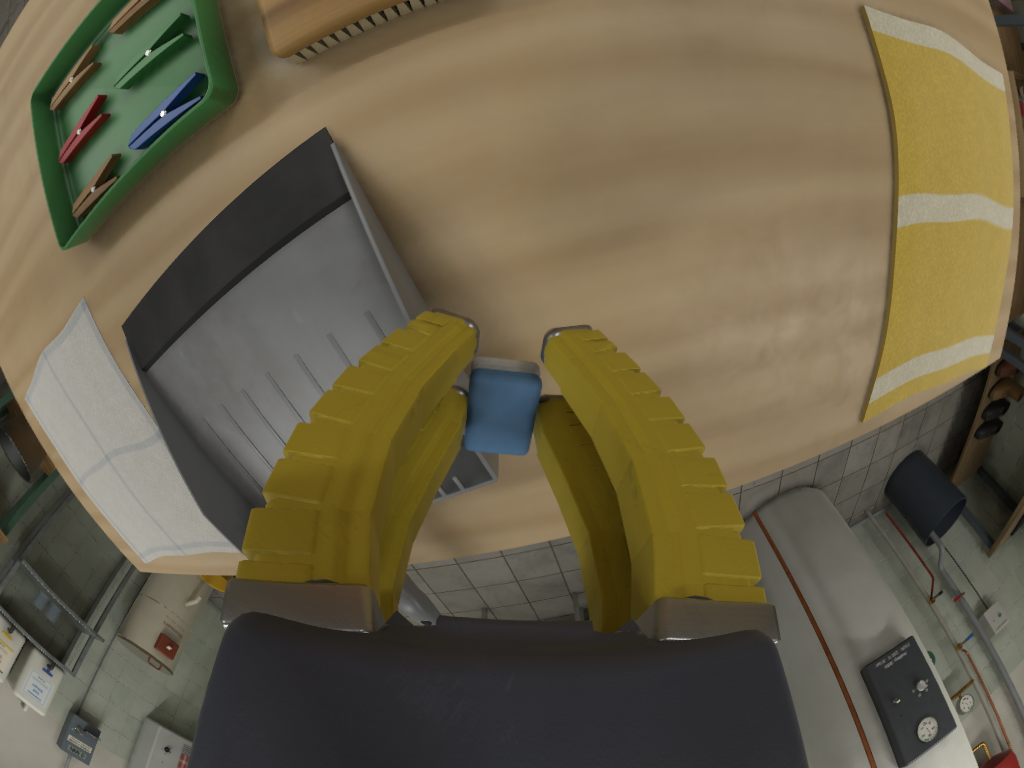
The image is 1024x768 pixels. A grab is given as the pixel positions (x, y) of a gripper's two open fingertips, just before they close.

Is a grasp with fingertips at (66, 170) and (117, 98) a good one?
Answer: No

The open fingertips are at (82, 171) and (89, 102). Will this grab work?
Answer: Yes

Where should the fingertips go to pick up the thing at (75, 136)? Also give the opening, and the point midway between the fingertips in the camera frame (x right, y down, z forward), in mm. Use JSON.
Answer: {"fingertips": [[83, 105], [98, 160]], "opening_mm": 60, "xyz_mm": [-319, -190, 137]}

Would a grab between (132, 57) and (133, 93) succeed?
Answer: Yes

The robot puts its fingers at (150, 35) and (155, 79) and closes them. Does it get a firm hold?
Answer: Yes

